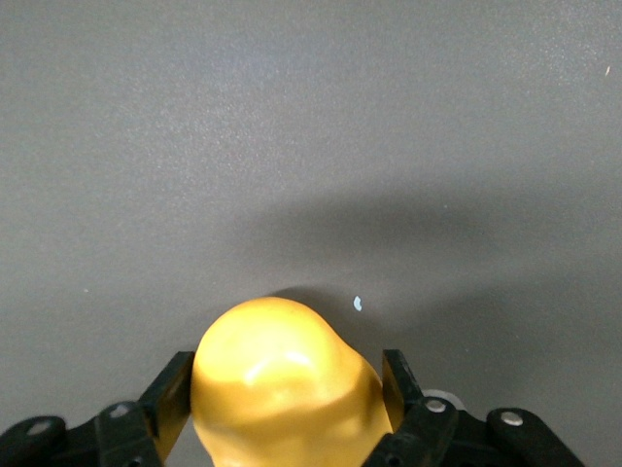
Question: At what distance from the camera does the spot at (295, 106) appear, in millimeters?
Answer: 161 mm

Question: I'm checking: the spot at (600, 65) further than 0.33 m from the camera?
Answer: no

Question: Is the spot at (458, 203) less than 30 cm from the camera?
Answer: yes

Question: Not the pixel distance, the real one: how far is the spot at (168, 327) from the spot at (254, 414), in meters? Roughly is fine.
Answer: 0.07 m

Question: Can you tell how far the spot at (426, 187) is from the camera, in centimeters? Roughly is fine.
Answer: 16 cm

